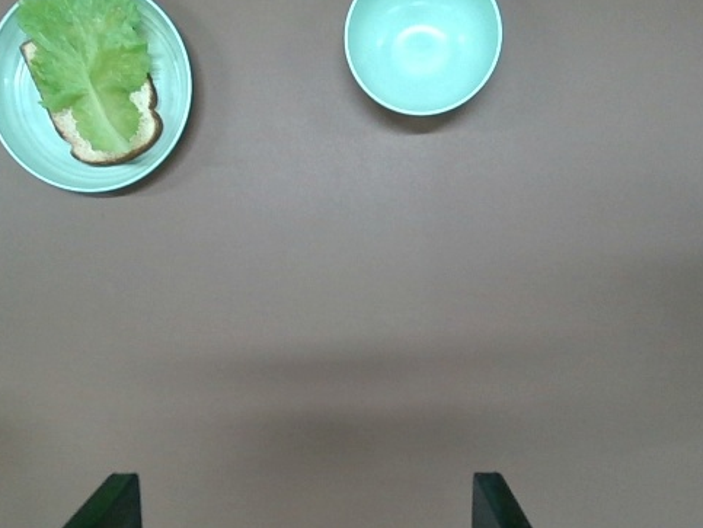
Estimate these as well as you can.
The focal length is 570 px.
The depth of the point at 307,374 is 56.0 cm.
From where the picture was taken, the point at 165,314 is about 55.9 cm away.
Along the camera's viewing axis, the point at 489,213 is 54.2 cm out.
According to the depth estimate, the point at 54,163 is 53.9 cm from the camera.
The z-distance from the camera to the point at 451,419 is 55.9 cm.
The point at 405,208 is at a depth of 54.4 cm.
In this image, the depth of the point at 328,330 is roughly 55.6 cm.
